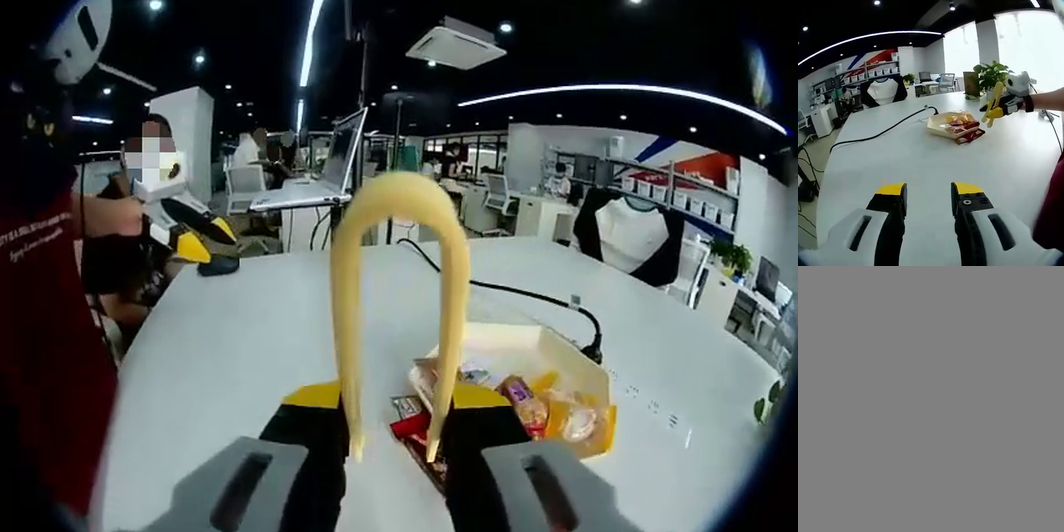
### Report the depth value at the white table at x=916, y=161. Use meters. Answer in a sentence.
In this image, the depth of the white table at x=916, y=161 is roughly 0.31 m.

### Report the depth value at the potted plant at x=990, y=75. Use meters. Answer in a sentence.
In this image, the depth of the potted plant at x=990, y=75 is roughly 0.77 m.

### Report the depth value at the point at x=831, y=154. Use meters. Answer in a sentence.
In this image, the depth of the point at x=831, y=154 is roughly 0.34 m.

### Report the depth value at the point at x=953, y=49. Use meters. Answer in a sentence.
In this image, the depth of the point at x=953, y=49 is roughly 3.04 m.

